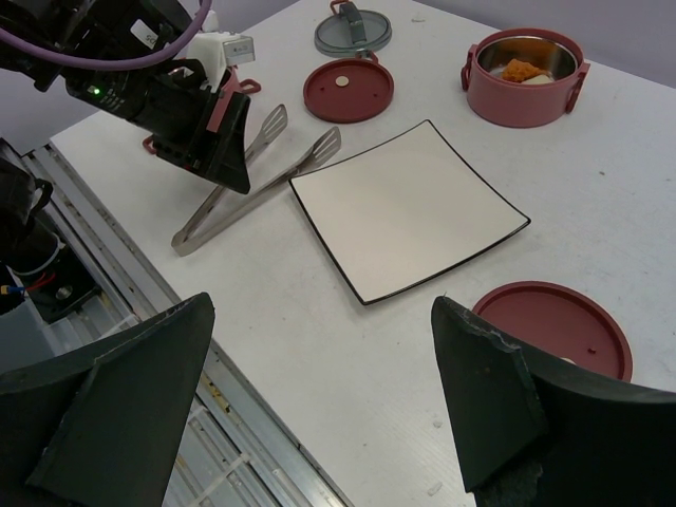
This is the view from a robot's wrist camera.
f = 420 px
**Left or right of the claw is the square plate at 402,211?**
right

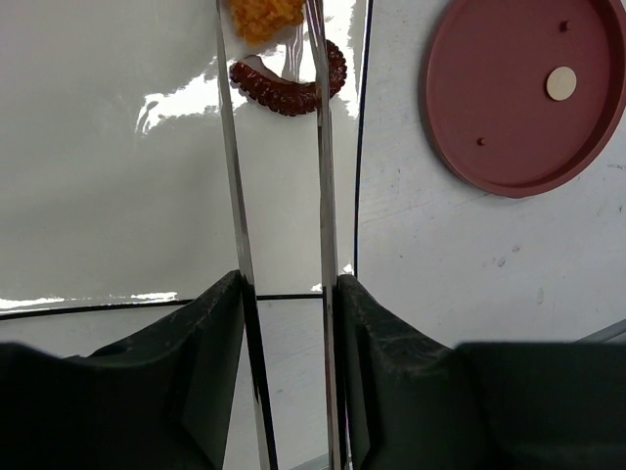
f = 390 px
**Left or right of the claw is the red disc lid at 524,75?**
right

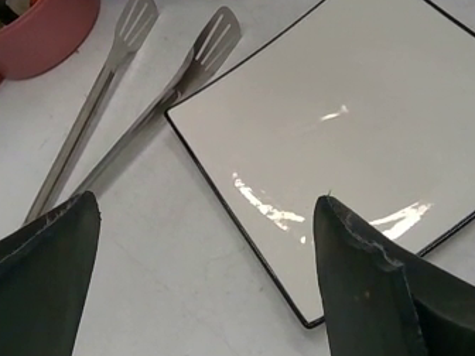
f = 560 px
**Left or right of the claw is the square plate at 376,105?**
right

